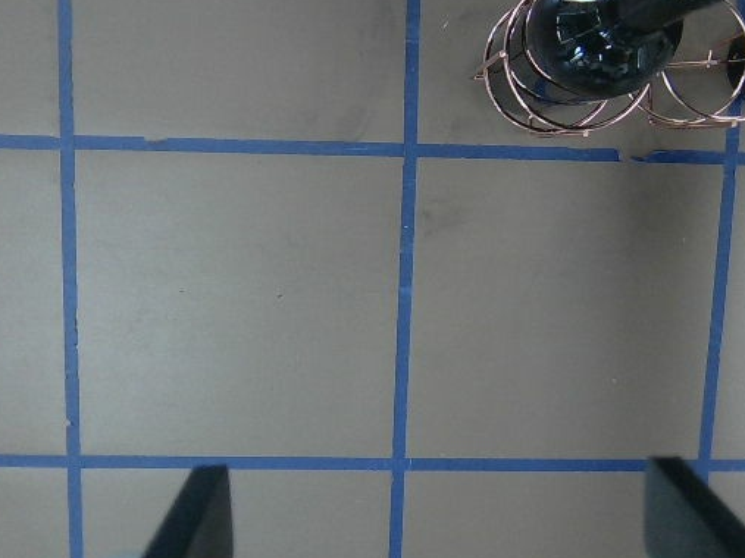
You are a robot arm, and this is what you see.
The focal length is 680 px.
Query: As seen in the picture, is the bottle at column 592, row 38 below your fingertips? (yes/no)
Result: No.
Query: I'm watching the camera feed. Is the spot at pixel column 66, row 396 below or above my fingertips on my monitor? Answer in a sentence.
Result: The spot at pixel column 66, row 396 appears above the fingertips in the picture.
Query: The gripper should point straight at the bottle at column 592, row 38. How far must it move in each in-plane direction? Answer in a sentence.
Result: Lining up the fingers on the bottle at column 592, row 38 means moving them 85 millimeters to the right and 131 millimeters up.
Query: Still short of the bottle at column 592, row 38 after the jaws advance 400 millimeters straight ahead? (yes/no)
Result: no
